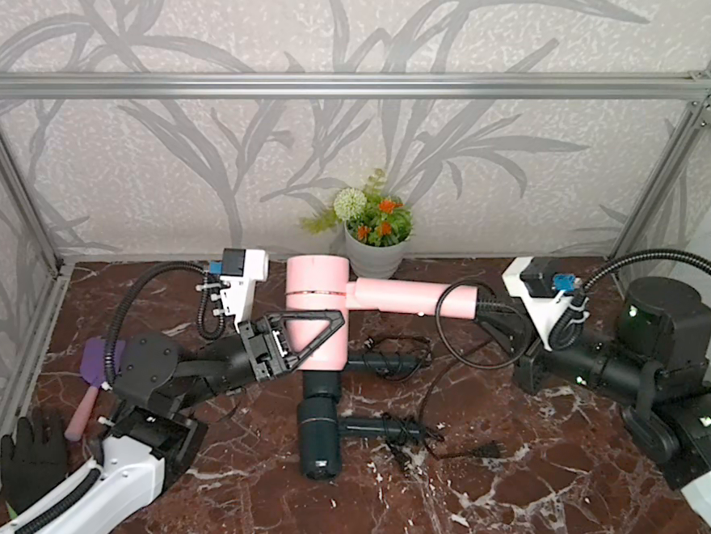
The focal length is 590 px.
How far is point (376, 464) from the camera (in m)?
0.946
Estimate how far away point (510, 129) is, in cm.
105.1
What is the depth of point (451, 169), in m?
1.118
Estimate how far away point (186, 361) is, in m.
0.568
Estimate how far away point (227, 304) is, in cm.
63.9
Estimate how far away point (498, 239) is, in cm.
124.8
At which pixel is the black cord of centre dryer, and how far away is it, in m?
(370, 340), 1.081 m
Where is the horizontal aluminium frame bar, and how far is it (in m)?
(666, 83), 0.983 m
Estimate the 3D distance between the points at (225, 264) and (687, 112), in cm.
87.1
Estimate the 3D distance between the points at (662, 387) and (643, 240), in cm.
79.7
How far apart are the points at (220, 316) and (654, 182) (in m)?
0.905
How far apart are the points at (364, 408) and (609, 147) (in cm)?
65.2
